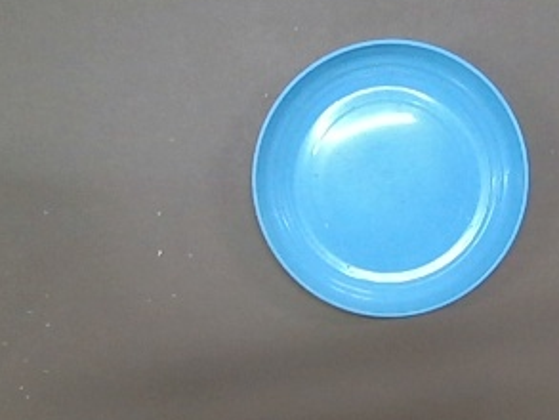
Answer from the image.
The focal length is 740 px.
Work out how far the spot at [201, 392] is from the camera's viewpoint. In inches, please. I'd estimate 22 in.
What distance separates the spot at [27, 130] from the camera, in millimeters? The spot at [27, 130] sits about 566 mm away.
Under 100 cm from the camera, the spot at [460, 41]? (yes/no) yes
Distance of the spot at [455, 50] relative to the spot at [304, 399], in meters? I'd say 0.29 m.
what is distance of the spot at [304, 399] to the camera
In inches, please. 22 in.
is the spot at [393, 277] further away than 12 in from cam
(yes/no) yes
